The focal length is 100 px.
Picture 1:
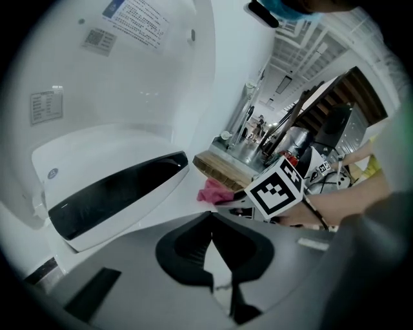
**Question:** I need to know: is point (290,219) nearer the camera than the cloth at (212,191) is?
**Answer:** Yep.

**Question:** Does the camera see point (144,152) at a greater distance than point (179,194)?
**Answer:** Nope.

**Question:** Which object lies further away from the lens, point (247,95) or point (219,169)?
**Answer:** Point (247,95).

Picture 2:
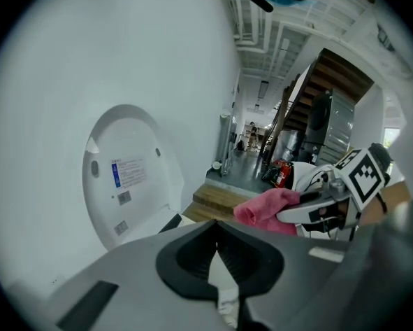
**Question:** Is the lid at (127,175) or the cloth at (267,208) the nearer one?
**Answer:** The cloth.

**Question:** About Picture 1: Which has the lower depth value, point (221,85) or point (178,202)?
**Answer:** Point (178,202).

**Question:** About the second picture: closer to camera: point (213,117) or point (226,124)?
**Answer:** Point (213,117).

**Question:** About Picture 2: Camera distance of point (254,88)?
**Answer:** 104.8 inches.

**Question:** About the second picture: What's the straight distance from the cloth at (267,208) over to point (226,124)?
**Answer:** 66.8 inches.

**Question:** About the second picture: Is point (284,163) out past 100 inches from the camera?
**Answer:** Nope.

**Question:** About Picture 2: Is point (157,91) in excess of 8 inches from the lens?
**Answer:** Yep.

